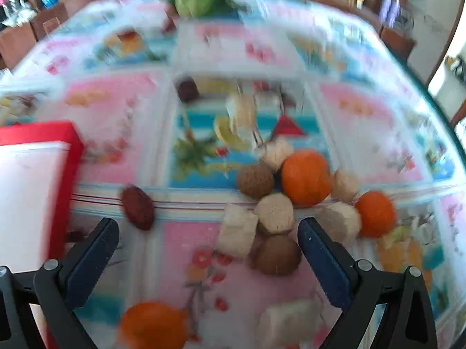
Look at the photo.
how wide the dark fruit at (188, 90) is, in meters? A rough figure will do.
about 0.02 meters
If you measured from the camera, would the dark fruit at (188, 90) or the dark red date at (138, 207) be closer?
the dark red date
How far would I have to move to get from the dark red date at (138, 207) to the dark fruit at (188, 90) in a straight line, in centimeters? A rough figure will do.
about 11 centimeters
